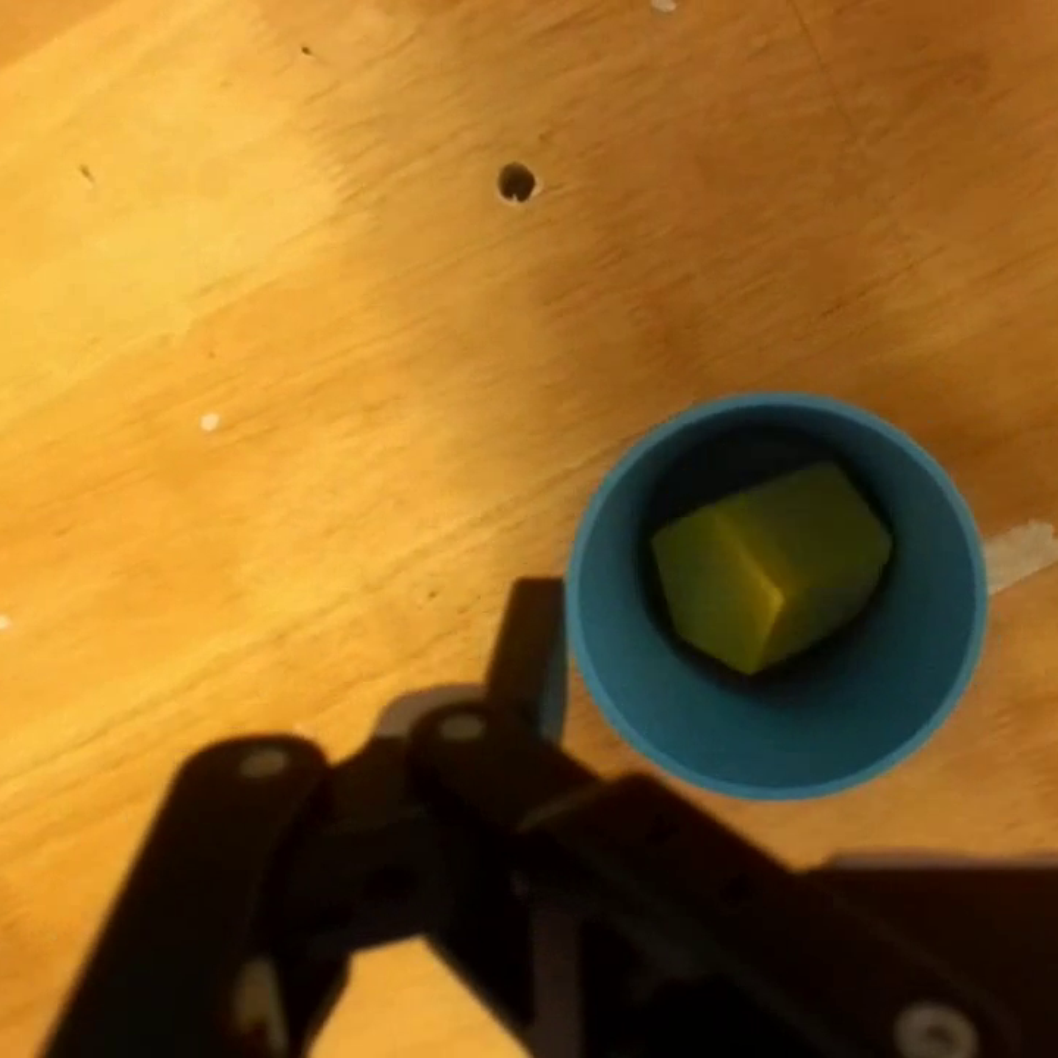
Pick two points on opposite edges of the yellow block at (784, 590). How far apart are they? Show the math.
Actual span ≈ 4.0 cm
Endpoints: (744, 489), (808, 649)
Span in the image = sqrt((808 - 744)^2 + (649 - 489)^2) = 172 px
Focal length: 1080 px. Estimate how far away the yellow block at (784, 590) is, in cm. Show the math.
Distance = focal length * actual span / span in the image = 1080 * 4.0 / 172 = 25.1 cm
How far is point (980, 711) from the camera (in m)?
0.292
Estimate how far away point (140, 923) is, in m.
0.085
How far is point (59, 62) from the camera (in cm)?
28.5
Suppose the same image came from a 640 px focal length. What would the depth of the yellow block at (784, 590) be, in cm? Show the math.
Distance = focal length * actual span / span in the image = 640 * 4.0 / 172 = 14.9 cm
